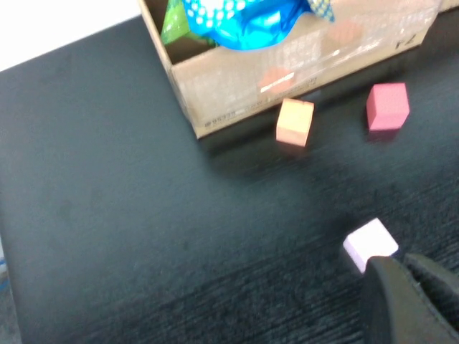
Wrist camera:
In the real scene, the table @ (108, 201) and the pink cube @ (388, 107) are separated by 35cm, point to point.
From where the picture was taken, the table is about 53cm away.
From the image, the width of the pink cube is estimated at 5cm.
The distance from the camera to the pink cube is 49cm.
